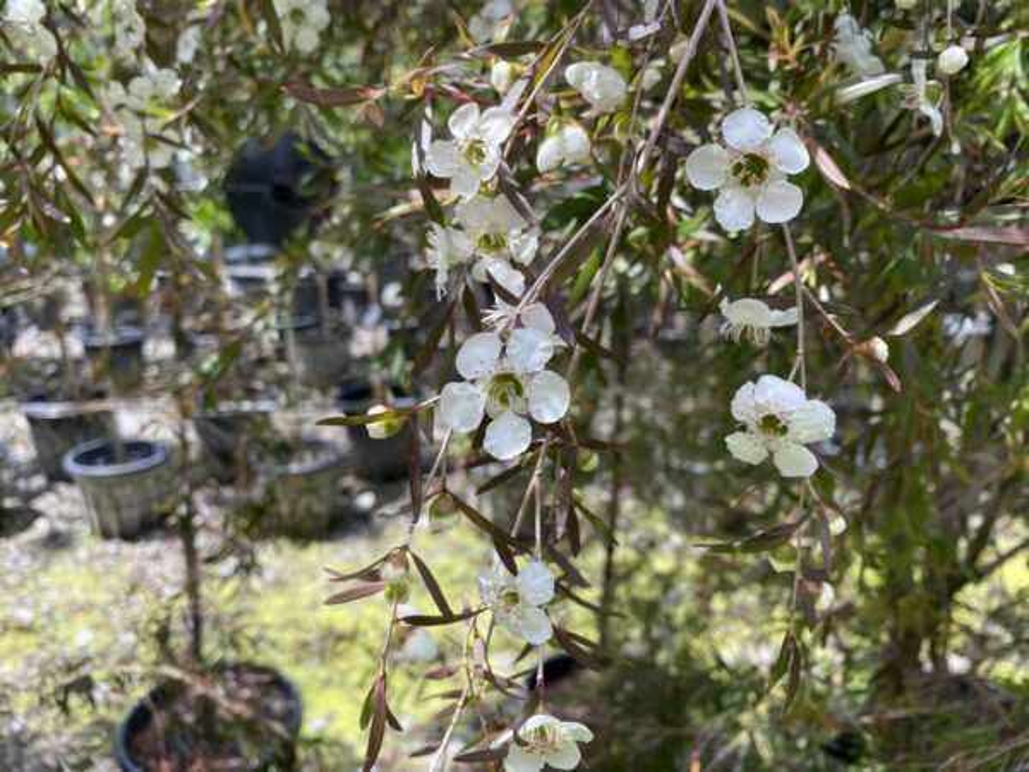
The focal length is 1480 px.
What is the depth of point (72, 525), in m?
4.275
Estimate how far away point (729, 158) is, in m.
1.918
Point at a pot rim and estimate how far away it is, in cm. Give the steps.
Position in the image: (114, 467)
Edge pixels: (60, 464), (170, 453)
Size in pixels = sqrt((170 - 60)^2 + (464 - 453)^2) = 111 px
Real size: about 31.8 cm
Depth = focal length * real size / size in pixels = 1480 * 31.8 / 111 = 424.0 cm
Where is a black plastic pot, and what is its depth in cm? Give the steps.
Position in the image: (276, 186)
Edge pixels: (240, 229), (312, 143)
Size in pixels = sqrt((312 - 240)^2 + (229 - 143)^2) = 112 px
Real size: about 26.5 cm
Depth = focal length * real size / size in pixels = 1480 * 26.5 / 112 = 350.2 cm
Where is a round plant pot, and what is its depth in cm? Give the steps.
Position in the image: (122, 484)
Edge pixels: (64, 458), (170, 506)
Size in pixels = sqrt((170 - 64)^2 + (506 - 458)^2) = 116 px
Real size: about 32.7 cm
Depth = focal length * real size / size in pixels = 1480 * 32.7 / 116 = 417.2 cm
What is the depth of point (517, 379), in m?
1.870
